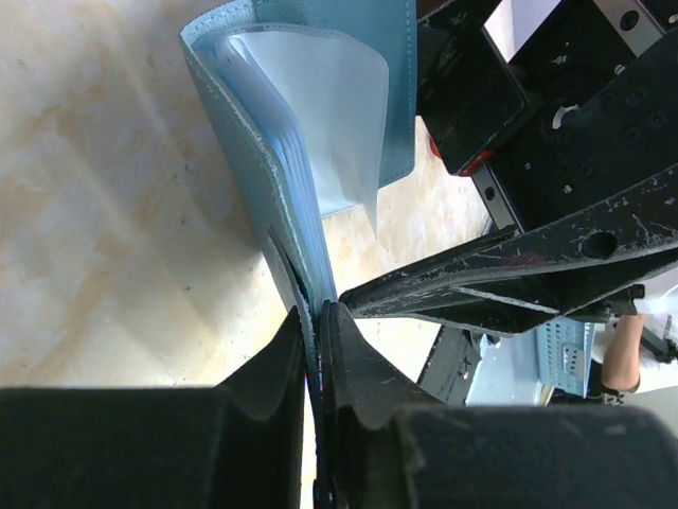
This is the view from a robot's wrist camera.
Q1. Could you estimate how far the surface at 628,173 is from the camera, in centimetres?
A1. 15

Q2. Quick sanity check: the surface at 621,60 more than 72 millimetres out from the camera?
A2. yes

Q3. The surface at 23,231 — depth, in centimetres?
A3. 12

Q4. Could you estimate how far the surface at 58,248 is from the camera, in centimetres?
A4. 13

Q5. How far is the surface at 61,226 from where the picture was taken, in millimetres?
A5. 132

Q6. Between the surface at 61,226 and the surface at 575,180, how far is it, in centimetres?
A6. 17

